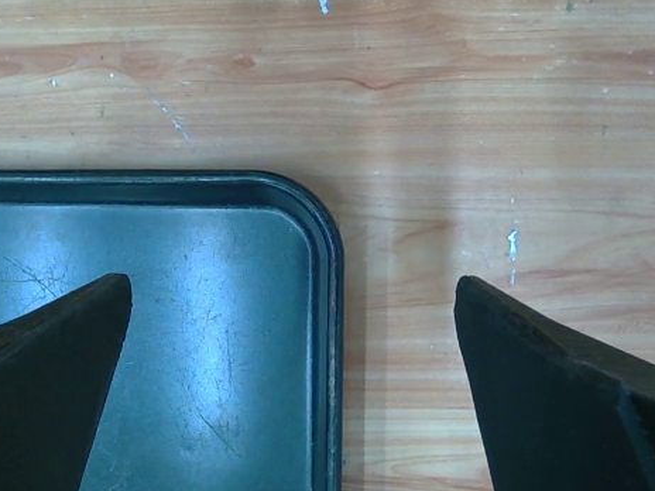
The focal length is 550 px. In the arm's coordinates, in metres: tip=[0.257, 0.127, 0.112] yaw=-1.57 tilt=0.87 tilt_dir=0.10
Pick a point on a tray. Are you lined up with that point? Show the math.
Tray: pixel (215, 459)
Spot straight below the gripper: (320, 265)
Gap right in the image: about -0.052 m
Gap up in the image: about -0.094 m
Image right, in the arm's axes = (cos(yaw), sin(yaw)) = (cos(-1.57), sin(-1.57)) = (0.001, -1.000)
Image up, in the arm's axes = (-sin(yaw), cos(yaw)) = (1.000, 0.001)
Move = gap right * image right + gap up * image up = -0.052 * (0.001, -1.000) + (-0.094) * (1.000, 0.001) = (-0.094, 0.052) m
New position = tip + move = (0.257, 0.127) + (-0.094, 0.052) = (0.163, 0.179) m
Length of the move = sqrt((-0.094)^2 + 0.052^2) = 0.107 m
Lined up (within 0.02 m)? 0.107 >= 0.02, so no
